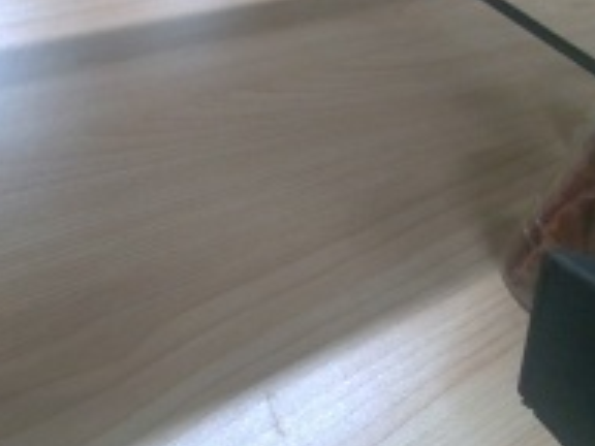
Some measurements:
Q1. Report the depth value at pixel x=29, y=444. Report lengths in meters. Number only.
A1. 0.183

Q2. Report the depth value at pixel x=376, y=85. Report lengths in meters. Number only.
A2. 0.366

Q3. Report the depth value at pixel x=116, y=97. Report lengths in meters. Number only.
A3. 0.307

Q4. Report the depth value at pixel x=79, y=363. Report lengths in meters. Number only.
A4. 0.205

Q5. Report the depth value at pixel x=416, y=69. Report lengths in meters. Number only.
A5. 0.388

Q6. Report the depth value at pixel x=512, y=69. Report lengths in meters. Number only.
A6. 0.412

